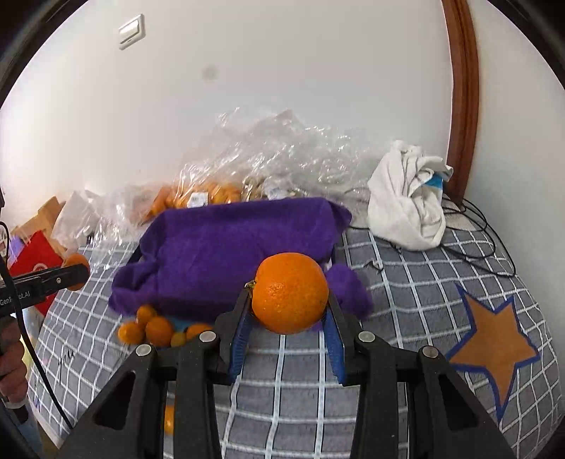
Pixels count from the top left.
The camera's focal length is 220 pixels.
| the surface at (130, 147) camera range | 0.462 m |
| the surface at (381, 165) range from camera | 0.336 m |
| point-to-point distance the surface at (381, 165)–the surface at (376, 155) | 0.099 m |
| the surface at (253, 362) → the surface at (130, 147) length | 0.629 m |
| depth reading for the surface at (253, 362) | 0.204 m |
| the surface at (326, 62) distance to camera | 0.346 m |
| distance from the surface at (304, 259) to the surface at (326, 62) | 0.464 m |
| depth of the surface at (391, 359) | 0.060 m |
